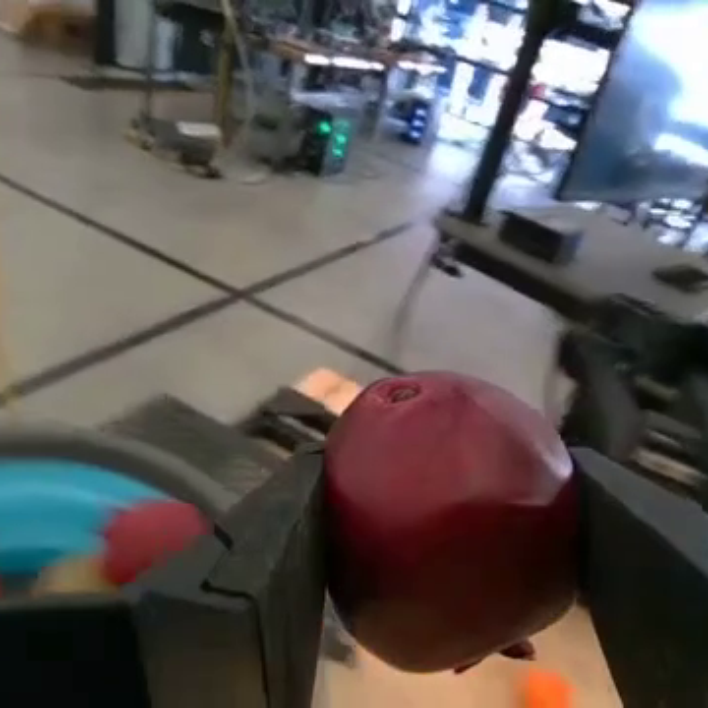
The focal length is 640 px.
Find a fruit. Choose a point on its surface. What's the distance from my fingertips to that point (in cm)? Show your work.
Where the fingertips would meet: at (451, 471), depth ≈ 11.0 cm
Fruit: at (451, 488), depth ≈ 8.7 cm
Ahead = object depth - fingertip depth = 8.7 - 11.0 = -2.3 cm
Right of the fingertips ≈ -0.2 cm
Down from the fingertips ≈ -0.2 cm
Distance = √(ahead² + right² + down²) = √((-2.3)² + (-0.2)² + (-0.2)²) = 2.3 cm
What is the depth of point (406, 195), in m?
5.019
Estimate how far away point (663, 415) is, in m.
0.398
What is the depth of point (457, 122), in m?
5.591
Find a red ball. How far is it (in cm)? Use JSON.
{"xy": [148, 531], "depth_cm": 26.4}
